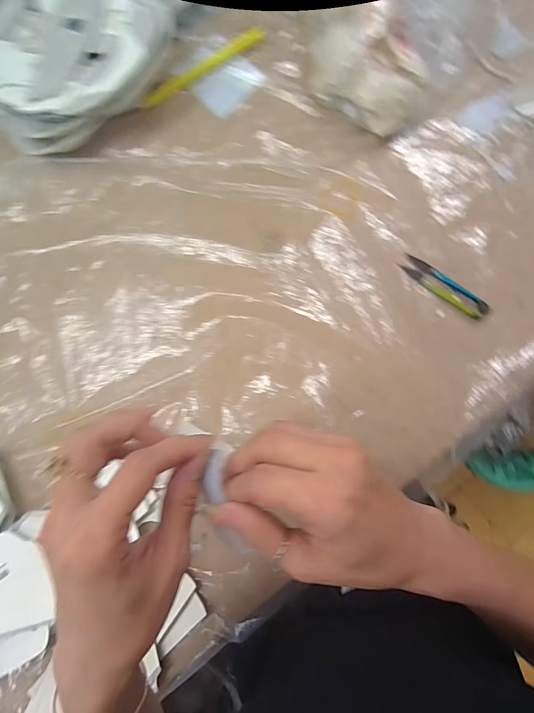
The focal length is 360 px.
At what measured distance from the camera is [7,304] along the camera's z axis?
40.1 cm

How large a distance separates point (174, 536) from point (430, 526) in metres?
0.145

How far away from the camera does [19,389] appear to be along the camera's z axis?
39.5 centimetres

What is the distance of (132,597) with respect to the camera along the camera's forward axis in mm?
167

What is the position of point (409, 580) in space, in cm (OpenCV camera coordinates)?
(7.8, 12.2, 19.7)

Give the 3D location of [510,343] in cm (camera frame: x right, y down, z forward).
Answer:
(23.7, -1.3, 35.1)

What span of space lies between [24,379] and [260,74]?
0.426m

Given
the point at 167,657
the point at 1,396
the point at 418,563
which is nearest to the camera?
the point at 418,563

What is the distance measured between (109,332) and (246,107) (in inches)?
11.53

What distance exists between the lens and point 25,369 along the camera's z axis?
394 millimetres

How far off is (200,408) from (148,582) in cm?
20.9

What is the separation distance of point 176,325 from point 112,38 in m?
0.323

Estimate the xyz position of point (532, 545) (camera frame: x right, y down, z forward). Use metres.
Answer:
(0.727, 0.518, 0.988)

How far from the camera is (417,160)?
0.385 meters

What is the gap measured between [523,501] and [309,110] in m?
1.124

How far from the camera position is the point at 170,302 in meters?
0.385

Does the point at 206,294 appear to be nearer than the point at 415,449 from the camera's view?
No

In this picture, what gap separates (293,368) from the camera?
376 mm

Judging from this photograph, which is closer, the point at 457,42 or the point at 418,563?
the point at 418,563

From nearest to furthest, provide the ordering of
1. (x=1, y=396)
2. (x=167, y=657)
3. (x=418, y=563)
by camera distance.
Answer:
1. (x=418, y=563)
2. (x=167, y=657)
3. (x=1, y=396)

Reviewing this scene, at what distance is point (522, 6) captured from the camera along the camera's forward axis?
1.174 feet

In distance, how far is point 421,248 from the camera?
0.370 meters
